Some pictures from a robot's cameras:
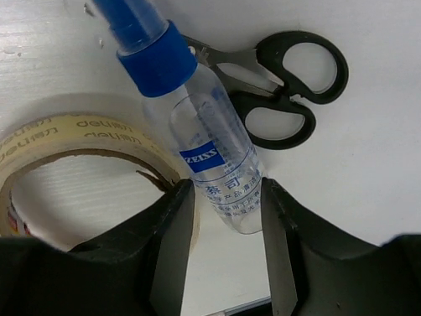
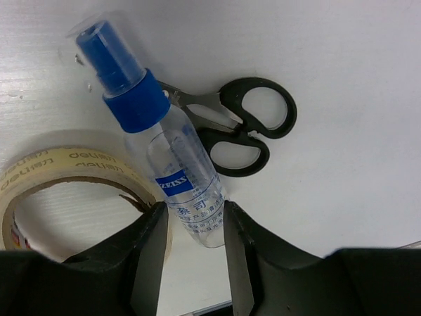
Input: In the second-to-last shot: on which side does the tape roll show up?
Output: left
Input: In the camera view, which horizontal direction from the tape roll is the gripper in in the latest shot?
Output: right
